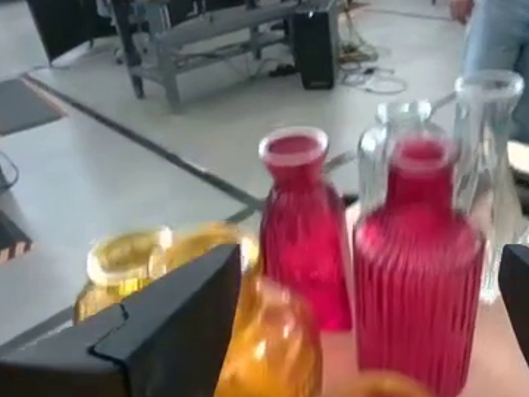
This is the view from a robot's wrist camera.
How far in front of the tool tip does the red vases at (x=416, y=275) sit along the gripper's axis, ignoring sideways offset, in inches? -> about 2.7 in
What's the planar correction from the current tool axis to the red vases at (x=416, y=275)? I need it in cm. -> right 2.3 cm and down 4.4 cm
